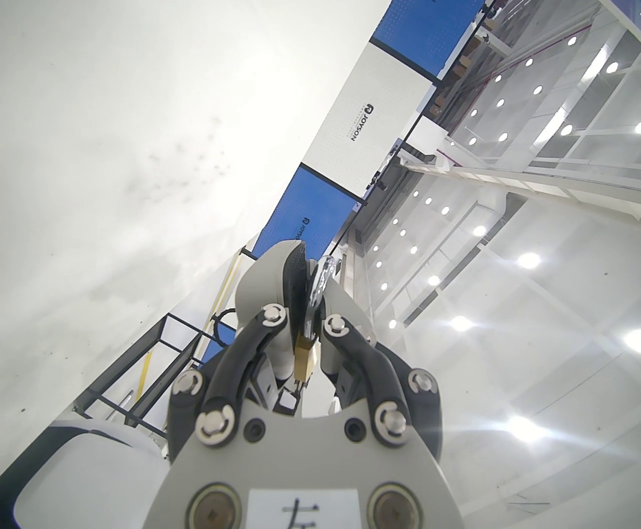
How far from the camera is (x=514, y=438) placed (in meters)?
5.609

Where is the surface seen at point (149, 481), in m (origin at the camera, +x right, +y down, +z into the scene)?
(-0.242, 0.323, 0.327)

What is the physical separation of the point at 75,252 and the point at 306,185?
3038 mm

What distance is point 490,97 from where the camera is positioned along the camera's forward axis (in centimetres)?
986.6

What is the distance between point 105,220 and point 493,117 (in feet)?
44.656

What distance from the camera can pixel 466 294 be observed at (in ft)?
26.705

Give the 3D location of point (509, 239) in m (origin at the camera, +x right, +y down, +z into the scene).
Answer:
(6.535, -0.840, 7.640)

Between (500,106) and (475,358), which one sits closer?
(475,358)

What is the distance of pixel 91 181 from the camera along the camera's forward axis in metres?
0.110

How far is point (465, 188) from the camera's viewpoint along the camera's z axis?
9.726 metres

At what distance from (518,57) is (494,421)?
546.01 inches

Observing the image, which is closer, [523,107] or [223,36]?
[223,36]

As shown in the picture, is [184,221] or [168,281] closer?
[184,221]

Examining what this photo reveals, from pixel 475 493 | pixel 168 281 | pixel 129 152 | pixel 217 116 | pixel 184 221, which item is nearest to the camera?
pixel 129 152

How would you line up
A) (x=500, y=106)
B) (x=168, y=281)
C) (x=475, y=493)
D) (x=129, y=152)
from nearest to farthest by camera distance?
(x=129, y=152) < (x=168, y=281) < (x=475, y=493) < (x=500, y=106)

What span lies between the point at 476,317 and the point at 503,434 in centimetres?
327.9

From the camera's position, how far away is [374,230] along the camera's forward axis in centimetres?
1243.8

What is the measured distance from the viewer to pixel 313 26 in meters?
0.220

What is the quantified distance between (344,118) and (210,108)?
2.876 metres

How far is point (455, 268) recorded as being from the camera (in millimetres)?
9007

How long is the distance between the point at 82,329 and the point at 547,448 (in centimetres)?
854.5

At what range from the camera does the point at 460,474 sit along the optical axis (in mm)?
6190

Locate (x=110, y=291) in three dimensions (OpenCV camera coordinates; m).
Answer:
(-0.157, 0.021, 0.180)
